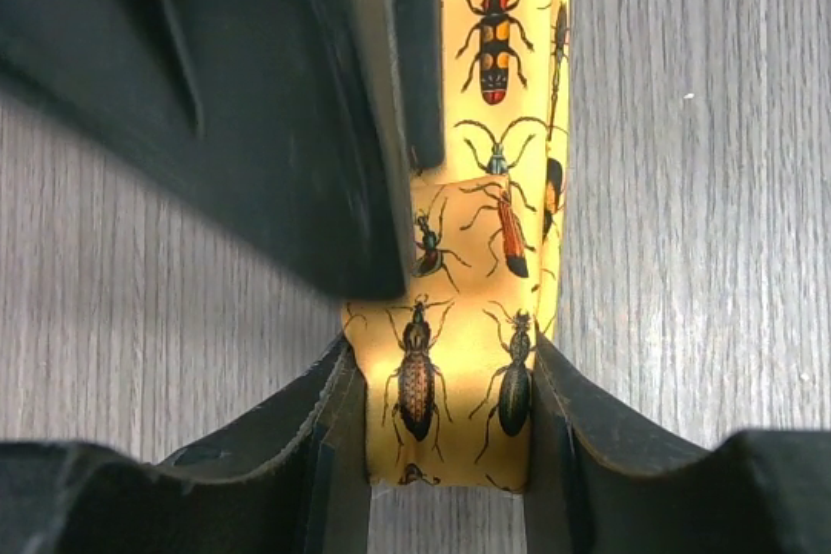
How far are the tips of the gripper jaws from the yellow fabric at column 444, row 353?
Around 3.6 centimetres
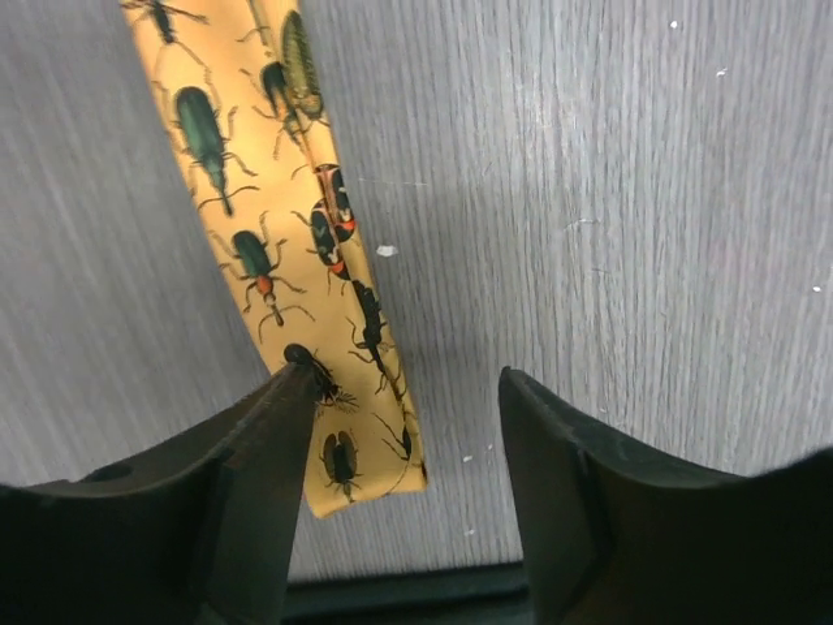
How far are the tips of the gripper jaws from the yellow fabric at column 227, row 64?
Around 9.2 centimetres
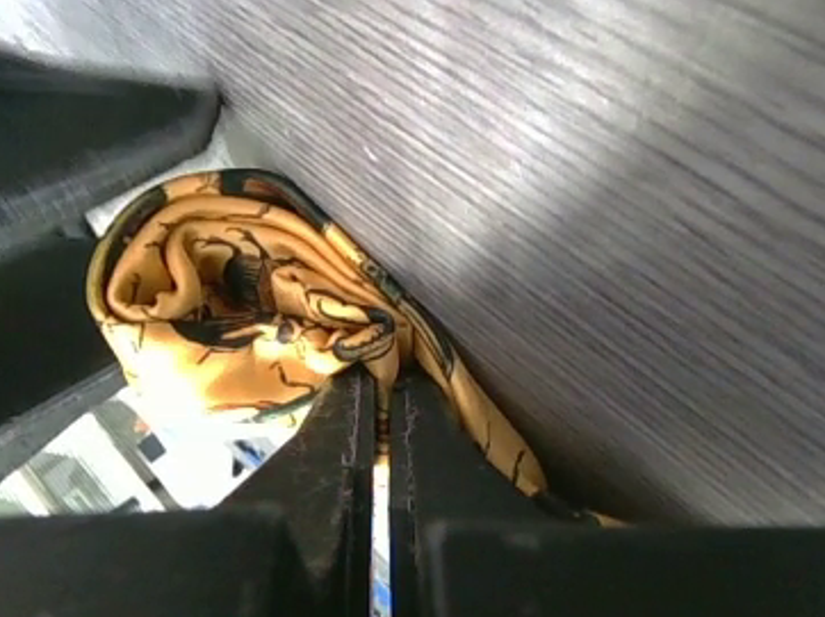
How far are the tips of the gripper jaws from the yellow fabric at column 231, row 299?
Around 3.1 centimetres
